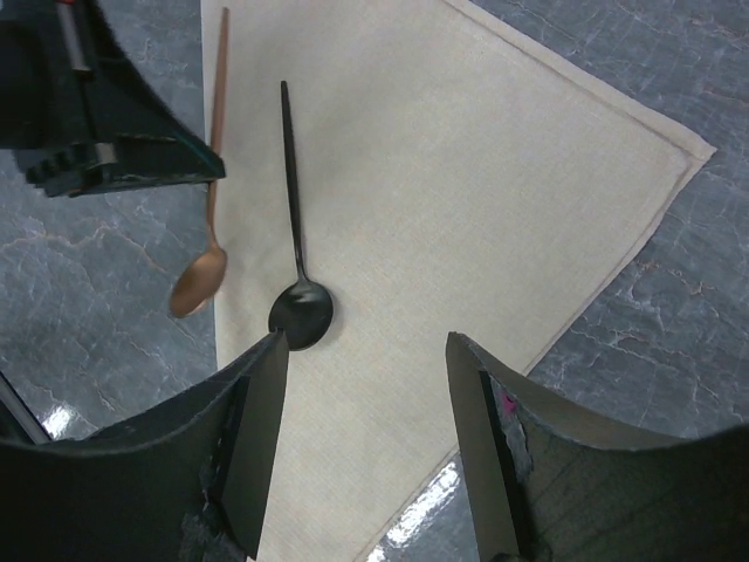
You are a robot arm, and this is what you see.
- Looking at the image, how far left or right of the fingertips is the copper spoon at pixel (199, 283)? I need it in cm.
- 10.5 centimetres to the left
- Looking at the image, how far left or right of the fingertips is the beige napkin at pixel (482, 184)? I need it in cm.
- 7.9 centimetres to the right
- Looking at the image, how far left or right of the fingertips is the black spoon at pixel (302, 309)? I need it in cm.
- 4.6 centimetres to the left
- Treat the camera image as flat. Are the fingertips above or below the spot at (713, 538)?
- above
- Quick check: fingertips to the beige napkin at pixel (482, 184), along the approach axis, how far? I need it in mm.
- 173 millimetres
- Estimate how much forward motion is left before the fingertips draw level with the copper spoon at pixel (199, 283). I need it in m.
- 0.103 metres
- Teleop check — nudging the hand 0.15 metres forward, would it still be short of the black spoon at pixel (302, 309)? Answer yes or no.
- no
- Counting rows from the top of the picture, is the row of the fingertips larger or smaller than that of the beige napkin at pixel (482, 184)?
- larger
